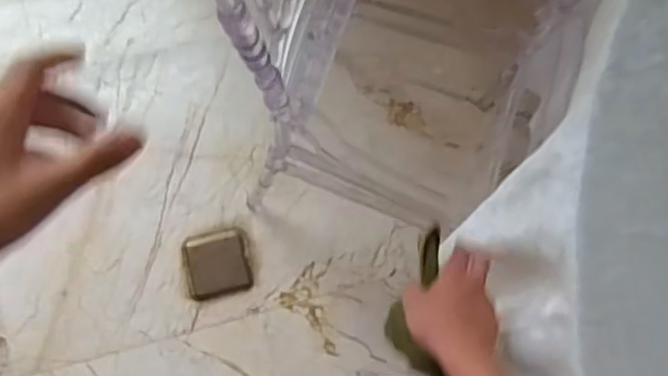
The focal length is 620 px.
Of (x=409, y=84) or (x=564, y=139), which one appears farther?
(x=409, y=84)

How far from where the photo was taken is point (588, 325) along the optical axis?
524 millimetres

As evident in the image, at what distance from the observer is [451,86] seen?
1400 millimetres

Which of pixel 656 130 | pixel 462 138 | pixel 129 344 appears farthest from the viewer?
pixel 462 138

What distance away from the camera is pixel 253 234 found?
4.411 feet

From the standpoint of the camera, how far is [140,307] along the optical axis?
131.4 cm

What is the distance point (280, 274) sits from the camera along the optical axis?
4.381 feet

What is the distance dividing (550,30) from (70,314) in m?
1.09

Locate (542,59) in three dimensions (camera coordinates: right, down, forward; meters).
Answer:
(0.360, -0.222, 1.071)

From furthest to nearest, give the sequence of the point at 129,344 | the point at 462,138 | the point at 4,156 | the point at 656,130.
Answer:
1. the point at 462,138
2. the point at 129,344
3. the point at 656,130
4. the point at 4,156

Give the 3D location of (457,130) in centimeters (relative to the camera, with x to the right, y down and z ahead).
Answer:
(28.3, -13.3, 142.3)

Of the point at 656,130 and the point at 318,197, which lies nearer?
the point at 656,130

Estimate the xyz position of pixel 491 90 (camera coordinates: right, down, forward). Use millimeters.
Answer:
(352, -218, 1384)

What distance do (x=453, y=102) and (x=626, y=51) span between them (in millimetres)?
821

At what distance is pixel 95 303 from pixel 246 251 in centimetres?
33.3

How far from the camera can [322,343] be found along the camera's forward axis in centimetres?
132.5

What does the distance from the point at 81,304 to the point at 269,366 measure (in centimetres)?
41.9

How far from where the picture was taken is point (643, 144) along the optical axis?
57.2 cm

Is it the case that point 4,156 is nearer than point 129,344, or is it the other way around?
point 4,156

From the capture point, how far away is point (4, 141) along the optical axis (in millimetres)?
317

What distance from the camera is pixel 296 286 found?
1.34 meters

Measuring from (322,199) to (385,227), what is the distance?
15.2 cm

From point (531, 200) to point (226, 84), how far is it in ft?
3.10
